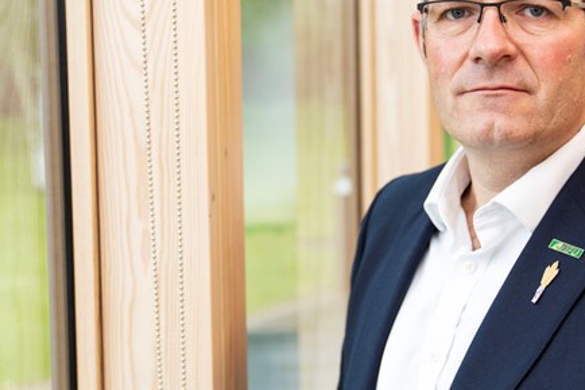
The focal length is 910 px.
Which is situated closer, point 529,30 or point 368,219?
point 529,30

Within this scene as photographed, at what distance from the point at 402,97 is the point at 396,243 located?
125 cm

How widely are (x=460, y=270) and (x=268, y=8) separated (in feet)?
4.07

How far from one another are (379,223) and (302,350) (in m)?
1.11

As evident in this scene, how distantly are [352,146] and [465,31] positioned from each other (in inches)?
60.3

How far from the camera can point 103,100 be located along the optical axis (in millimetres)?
1504

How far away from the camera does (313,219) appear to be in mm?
2762

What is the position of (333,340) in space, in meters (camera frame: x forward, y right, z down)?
(2.89, 0.13, 0.46)

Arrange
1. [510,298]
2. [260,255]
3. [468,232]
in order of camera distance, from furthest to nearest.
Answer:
[260,255]
[468,232]
[510,298]

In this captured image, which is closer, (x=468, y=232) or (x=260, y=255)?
(x=468, y=232)

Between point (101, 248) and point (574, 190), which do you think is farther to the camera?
point (101, 248)

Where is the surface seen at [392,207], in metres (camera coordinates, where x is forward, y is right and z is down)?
(1.69, 0.19, 0.02)

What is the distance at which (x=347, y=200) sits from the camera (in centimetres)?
289

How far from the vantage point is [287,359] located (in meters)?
2.65

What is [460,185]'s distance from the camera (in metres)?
1.53

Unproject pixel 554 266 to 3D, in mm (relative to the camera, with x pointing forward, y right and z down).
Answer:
(1235, 361, 99)

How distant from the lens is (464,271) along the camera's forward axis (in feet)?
4.55

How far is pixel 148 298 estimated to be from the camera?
152 cm

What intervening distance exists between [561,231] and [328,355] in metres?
1.70

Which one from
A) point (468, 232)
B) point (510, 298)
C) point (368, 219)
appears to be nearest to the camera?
point (510, 298)

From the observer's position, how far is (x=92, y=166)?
1507mm

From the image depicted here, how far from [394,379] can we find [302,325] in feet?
4.28

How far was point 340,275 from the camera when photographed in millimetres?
2895
